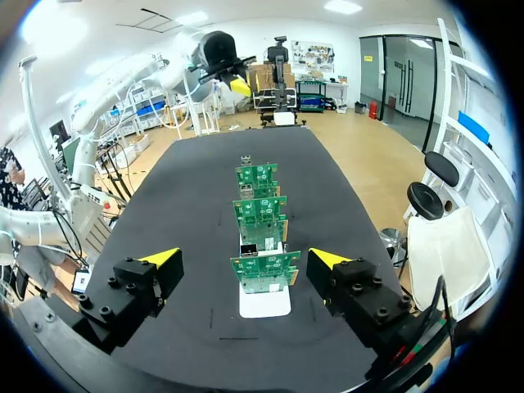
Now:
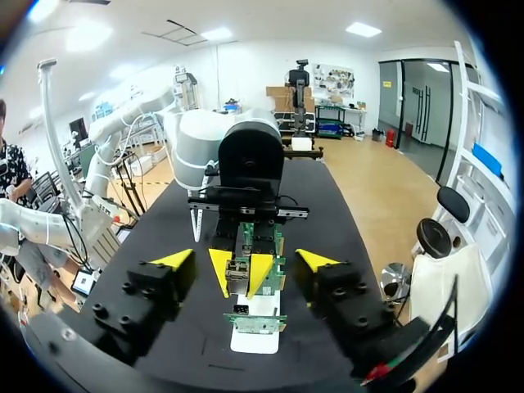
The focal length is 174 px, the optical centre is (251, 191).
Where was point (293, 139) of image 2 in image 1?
[275, 114]
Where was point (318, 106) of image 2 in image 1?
[298, 82]
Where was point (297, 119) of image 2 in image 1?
[278, 94]
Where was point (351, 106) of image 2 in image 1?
[332, 80]
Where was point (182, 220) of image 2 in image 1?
[172, 193]
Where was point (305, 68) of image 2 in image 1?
[284, 44]
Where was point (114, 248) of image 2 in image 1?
[105, 236]
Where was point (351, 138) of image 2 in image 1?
[334, 111]
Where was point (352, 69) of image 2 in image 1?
[332, 44]
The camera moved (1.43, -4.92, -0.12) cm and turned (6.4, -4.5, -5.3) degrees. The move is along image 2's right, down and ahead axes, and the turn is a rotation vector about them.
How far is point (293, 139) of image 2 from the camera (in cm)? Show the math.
Match in image 1: (275, 114)
Lens distortion: too large to triangulate
Depth by eye ≈ 243.6 cm
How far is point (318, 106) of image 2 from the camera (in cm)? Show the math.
Match in image 1: (298, 82)
Lens distortion: too large to triangulate
Depth by eye ≈ 332.2 cm
